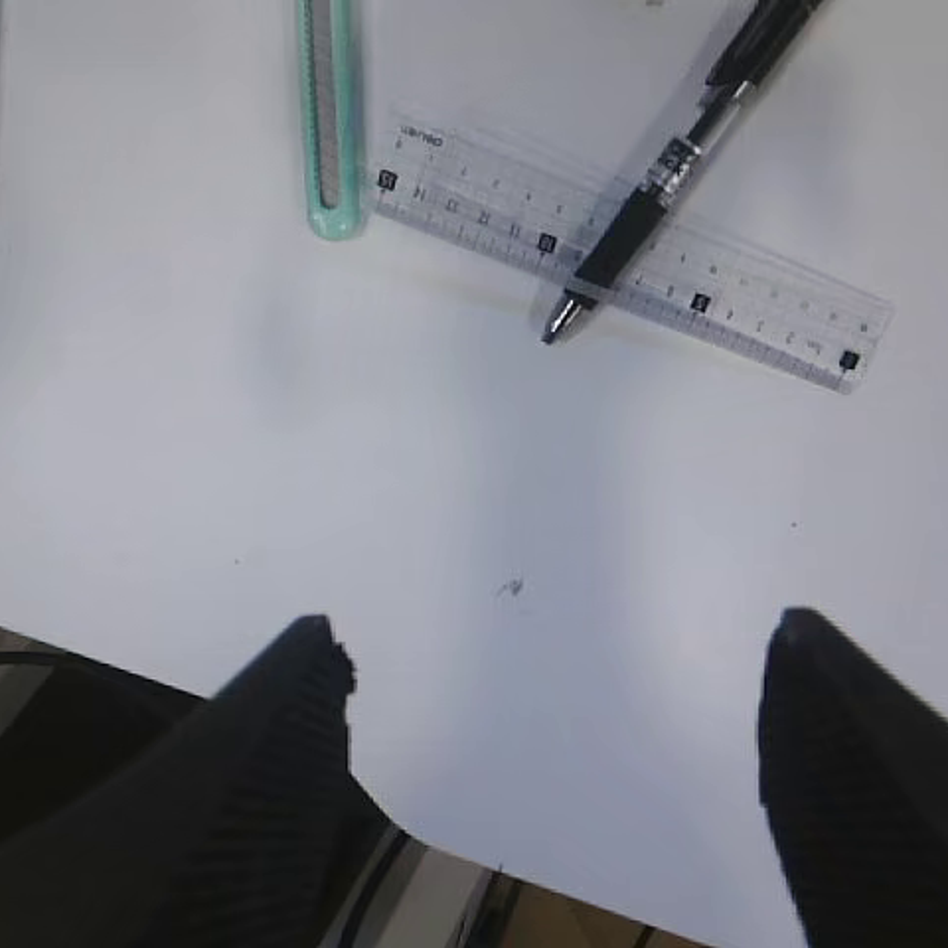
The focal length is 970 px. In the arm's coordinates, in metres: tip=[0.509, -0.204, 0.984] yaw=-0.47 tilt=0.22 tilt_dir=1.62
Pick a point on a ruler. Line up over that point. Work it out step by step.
Ruler: at (465, 186)
Spot straight below the gripper: (601, 377)
Gap right in the image ~ -0.040 m
Gap up in the image ~ 0.058 m
Image right, in the arm's axes = (cos(yaw), sin(yaw)) = (cos(-0.47), sin(-0.47)) = (0.892, -0.453)
Image up, in the arm's axes = (-sin(yaw), cos(yaw)) = (0.453, 0.892)
Move = gap right * image right + gap up * image up = -0.040 * (0.892, -0.453) + 0.058 * (0.453, 0.892) = (-0.009, 0.070) m
Goal = tip + move = (0.509, -0.204) + (-0.009, 0.070) = (0.500, -0.134) m
Distance to move = sqrt((-0.009)**2 + 0.070**2) = 0.071 m
Lined up before moving (within 0.02 m)? 0.071 >= 0.02, so no
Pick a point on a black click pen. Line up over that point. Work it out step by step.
Black click pen: at (733, 87)
Spot straight below the gripper: (601, 377)
Gap right in the image ~ 0.037 m
Gap up in the image ~ 0.086 m
Image right, in the arm's axes = (cos(yaw), sin(yaw)) = (cos(-0.47), sin(-0.47)) = (0.892, -0.453)
Image up, in the arm's axes = (-sin(yaw), cos(yaw)) = (0.453, 0.892)
Move = gap right * image right + gap up * image up = 0.037 * (0.892, -0.453) + 0.086 * (0.453, 0.892) = (0.072, 0.060) m
Goal = tip + move = (0.509, -0.204) + (0.072, 0.060) = (0.581, -0.144) m
Distance to move = sqrt(0.072**2 + 0.060**2) = 0.094 m
Lined up before moving (within 0.02 m)? 0.094 >= 0.02, so no
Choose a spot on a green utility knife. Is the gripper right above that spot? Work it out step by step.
Green utility knife: at (338, 64)
Spot straight below the gripper: (601, 377)
Gap right in the image ~ -0.079 m
Gap up in the image ~ 0.094 m
Image right, in the arm's axes = (cos(yaw), sin(yaw)) = (cos(-0.47), sin(-0.47)) = (0.892, -0.453)
Image up, in the arm's axes = (-sin(yaw), cos(yaw)) = (0.453, 0.892)
Move = gap right * image right + gap up * image up = -0.079 * (0.892, -0.453) + 0.094 * (0.453, 0.892) = (-0.028, 0.120) m
Goal = tip + move = (0.509, -0.204) + (-0.028, 0.120) = (0.481, -0.084) m
Distance to move = sqrt((-0.028)**2 + 0.120**2) = 0.123 m
Lined up (within 0.02 m)? 0.123 >= 0.02, so no
